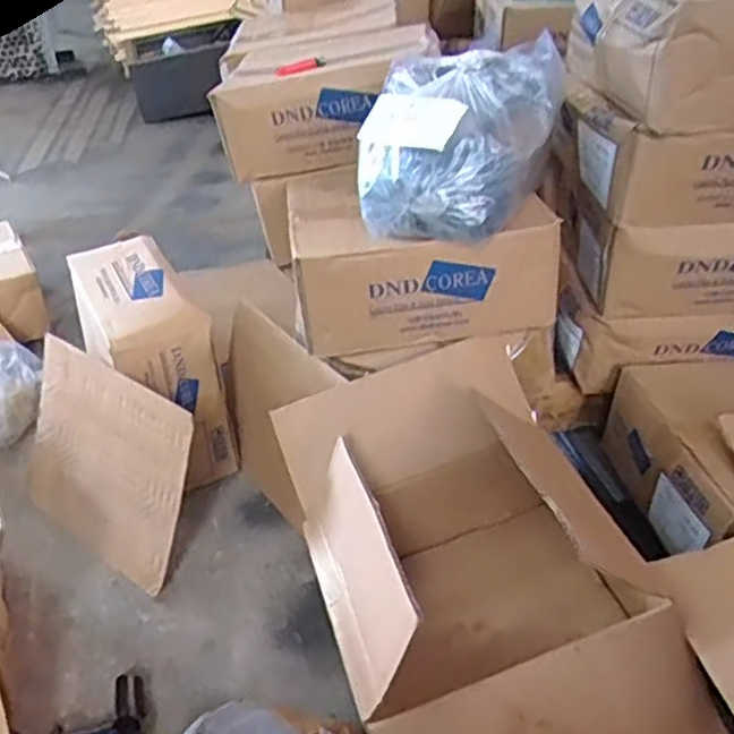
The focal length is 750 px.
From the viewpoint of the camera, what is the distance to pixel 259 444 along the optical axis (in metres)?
1.112

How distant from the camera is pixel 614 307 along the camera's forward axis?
1.042m

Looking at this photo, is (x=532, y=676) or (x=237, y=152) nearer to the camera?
(x=532, y=676)

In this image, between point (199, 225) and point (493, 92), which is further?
point (199, 225)

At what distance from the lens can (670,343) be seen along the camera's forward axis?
1.012m

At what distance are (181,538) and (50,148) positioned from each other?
2.064 metres

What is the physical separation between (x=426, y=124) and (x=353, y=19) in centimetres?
72.0

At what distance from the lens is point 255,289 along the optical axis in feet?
4.635

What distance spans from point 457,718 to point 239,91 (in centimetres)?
87.5

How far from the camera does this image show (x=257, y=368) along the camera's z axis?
3.632 ft

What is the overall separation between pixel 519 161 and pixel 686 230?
0.226m

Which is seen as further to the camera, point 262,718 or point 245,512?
point 245,512

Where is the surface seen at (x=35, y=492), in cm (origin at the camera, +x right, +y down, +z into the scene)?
(-48.4, 18.3, 109.5)

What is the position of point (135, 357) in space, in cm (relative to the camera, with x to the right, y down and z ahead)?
(-30.5, -1.3, 98.9)

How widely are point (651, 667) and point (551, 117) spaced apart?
24.98 inches

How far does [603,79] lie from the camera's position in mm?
960

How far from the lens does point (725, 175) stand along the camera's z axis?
865 millimetres

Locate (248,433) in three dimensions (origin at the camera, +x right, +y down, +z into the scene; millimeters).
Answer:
(-180, 101, 1141)

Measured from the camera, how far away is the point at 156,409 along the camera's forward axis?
948 mm

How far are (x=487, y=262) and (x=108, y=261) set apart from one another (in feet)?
1.967

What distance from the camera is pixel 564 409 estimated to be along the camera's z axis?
1.109 metres

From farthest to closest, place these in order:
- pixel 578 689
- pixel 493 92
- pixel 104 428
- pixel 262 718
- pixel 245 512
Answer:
pixel 245 512
pixel 104 428
pixel 493 92
pixel 262 718
pixel 578 689

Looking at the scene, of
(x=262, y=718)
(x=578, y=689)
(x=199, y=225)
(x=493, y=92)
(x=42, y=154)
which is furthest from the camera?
(x=42, y=154)
